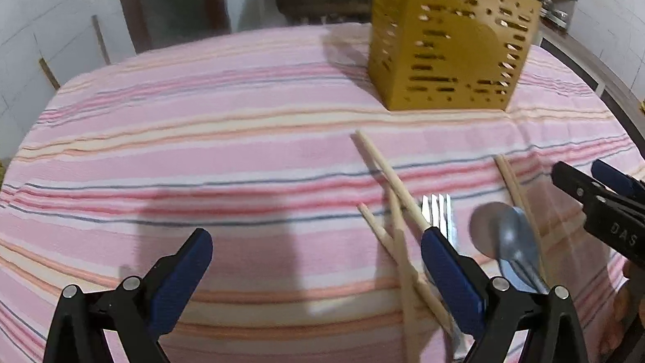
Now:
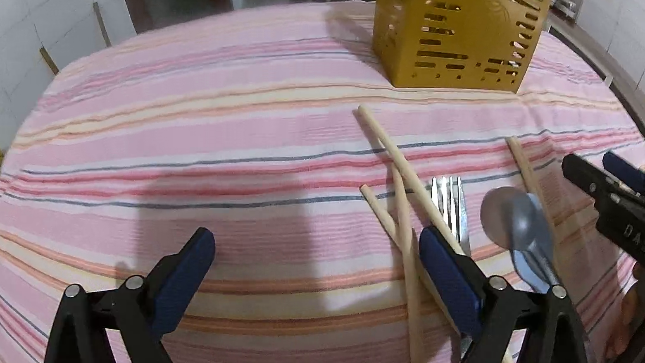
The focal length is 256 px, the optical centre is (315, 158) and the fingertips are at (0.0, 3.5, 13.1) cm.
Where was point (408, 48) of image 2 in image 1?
[401, 73]
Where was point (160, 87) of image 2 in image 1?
[166, 108]
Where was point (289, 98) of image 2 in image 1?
[290, 122]
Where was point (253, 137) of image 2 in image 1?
[257, 159]
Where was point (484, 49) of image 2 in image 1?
[473, 72]
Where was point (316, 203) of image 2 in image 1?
[316, 221]
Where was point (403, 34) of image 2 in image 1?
[397, 60]
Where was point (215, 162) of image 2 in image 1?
[222, 184]
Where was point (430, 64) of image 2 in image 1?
[422, 88]
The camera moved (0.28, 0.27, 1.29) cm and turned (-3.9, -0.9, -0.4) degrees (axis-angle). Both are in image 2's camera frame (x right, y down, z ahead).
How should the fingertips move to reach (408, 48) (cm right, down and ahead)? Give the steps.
In image 1: (401, 73)
Lens distortion: too large to triangulate
Depth: about 16.8 cm
Right of the camera: about 6.9 cm
Down from the camera: about -8.2 cm
From the fingertips = (right, down, depth) - fingertips = (6.9, -8.2, 16.8) - (0.0, 3.5, 13.1) = (6.9, -11.7, 3.7) cm
Between the fingers? no
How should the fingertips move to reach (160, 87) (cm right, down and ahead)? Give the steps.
In image 1: (166, 108)
Lens distortion: too large to triangulate
Depth: about 19.9 cm
Right of the camera: about -14.3 cm
Down from the camera: about -6.7 cm
From the fingertips = (right, down, depth) - fingertips = (-14.3, -6.7, 19.9) - (0.0, 3.5, 13.1) = (-14.3, -10.2, 6.8) cm
Between the fingers? no
